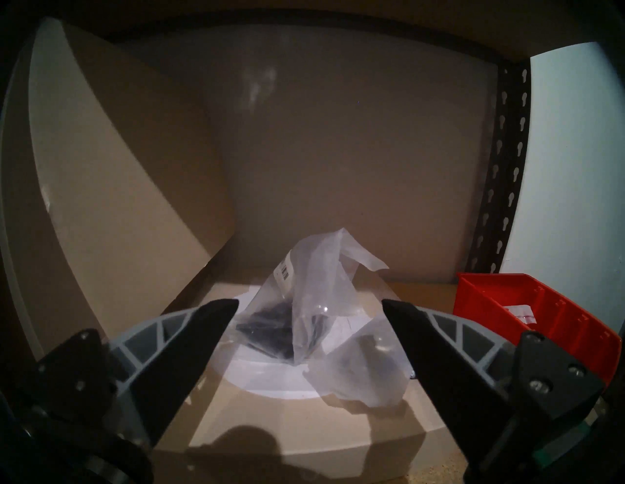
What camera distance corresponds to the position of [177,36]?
0.262 metres

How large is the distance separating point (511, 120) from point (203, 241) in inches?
17.33

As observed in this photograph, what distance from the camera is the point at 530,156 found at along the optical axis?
1.101ft

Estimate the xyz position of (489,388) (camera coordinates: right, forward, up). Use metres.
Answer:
(0.046, 0.051, -0.038)

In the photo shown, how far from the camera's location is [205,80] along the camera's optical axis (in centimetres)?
29.2

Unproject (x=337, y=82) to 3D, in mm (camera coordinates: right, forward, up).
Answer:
(36, 301, 214)

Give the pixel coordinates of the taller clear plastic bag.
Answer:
(305, 303)

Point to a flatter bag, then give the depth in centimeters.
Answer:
(359, 371), 12.9 centimeters

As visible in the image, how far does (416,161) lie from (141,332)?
1.216 feet

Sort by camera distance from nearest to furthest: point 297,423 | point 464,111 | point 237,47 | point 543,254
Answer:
point 297,423 → point 237,47 → point 464,111 → point 543,254

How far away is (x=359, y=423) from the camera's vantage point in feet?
0.357

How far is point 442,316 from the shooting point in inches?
3.25

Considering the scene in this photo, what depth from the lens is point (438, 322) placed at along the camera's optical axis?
8.3 cm

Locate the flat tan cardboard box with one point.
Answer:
[271,429]

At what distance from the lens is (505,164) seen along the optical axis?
0.316 meters

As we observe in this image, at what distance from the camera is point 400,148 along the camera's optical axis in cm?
33.1

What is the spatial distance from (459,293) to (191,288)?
0.271 meters

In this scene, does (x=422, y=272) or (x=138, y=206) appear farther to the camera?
(x=422, y=272)

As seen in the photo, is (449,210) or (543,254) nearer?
(449,210)

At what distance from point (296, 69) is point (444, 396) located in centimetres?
36.4
